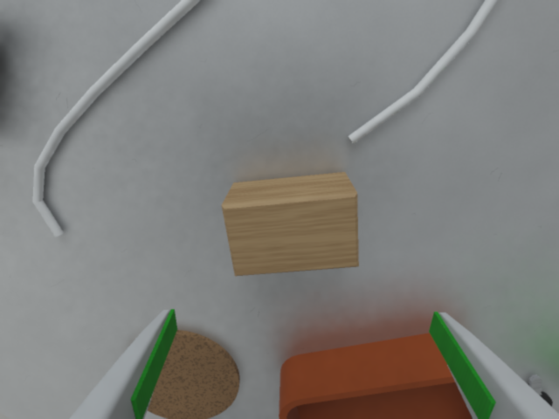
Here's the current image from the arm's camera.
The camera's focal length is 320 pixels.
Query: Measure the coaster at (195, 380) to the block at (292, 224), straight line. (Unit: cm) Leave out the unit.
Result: 16.2
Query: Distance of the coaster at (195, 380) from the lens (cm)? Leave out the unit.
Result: 23.6
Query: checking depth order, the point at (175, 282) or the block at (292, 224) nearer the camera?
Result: block at (292, 224)
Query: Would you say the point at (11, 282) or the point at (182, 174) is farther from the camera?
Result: point at (11, 282)
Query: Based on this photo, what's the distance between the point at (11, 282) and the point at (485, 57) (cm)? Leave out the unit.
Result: 30.7
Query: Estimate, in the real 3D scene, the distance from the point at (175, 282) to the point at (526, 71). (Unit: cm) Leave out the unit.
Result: 22.5
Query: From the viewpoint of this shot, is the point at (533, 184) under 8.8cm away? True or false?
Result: false
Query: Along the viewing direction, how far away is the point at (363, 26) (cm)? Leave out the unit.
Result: 15.1
